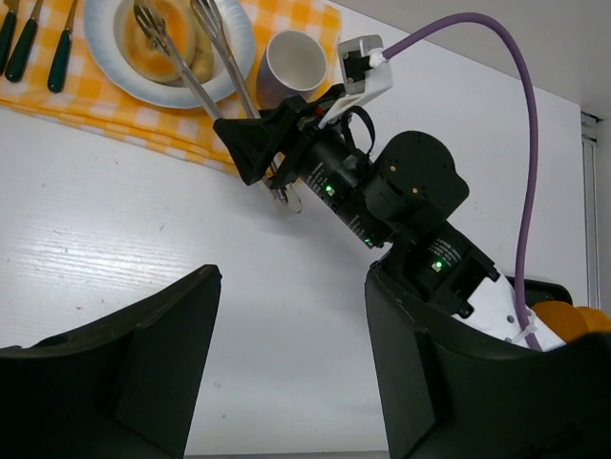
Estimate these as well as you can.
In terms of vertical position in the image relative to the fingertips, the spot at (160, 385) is further down.
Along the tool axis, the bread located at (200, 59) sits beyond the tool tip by 15.8 in.
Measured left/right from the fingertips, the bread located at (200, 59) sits 5.3 in to the left.
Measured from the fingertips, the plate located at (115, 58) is 17.4 in away.
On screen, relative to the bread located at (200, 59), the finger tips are lower.
